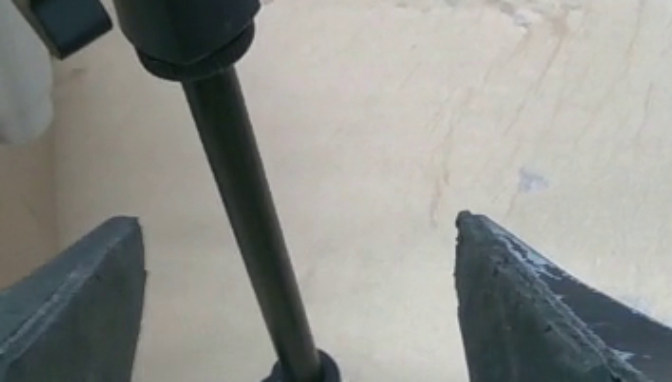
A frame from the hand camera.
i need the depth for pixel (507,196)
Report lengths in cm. Somewhere near 45.9 cm.
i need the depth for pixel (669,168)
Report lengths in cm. Somewhere near 45.9 cm.
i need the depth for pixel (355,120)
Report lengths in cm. Somewhere near 51.4 cm.
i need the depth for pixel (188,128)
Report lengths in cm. Somewhere near 52.8 cm.
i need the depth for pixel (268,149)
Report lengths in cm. Somewhere near 50.7 cm.
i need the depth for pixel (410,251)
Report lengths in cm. Somewhere near 44.3 cm.
